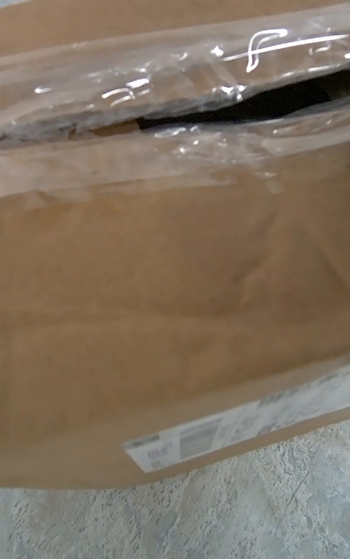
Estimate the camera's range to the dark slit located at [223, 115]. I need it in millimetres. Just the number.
90
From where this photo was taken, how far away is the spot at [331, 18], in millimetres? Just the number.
94
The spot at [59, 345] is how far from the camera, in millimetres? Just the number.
73
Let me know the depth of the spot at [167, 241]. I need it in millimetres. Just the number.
79
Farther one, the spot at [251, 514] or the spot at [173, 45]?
spot at [251, 514]
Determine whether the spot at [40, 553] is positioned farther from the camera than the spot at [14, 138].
yep
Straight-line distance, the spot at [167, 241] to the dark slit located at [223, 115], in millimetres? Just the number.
35
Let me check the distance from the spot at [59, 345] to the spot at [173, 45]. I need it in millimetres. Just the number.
76
